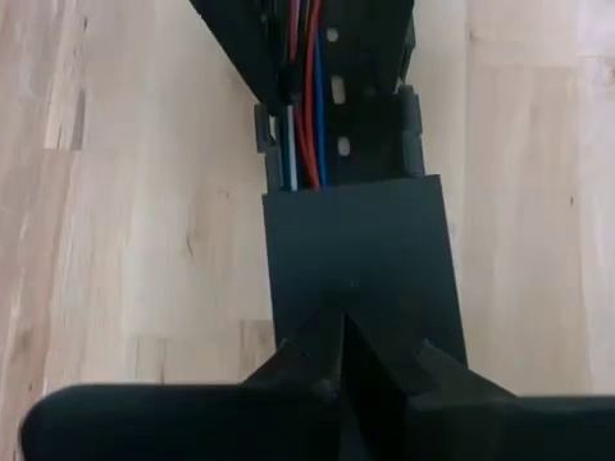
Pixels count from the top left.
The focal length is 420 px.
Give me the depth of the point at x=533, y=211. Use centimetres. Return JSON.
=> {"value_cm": 13.9}
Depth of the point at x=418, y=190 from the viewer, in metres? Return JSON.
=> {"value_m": 0.104}
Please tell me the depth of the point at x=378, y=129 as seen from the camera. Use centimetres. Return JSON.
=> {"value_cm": 11.4}
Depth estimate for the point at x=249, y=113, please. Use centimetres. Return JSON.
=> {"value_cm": 15.4}
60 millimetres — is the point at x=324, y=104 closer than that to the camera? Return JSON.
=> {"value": false}
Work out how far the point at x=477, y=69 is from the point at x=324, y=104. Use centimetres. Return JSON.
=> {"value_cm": 7.0}
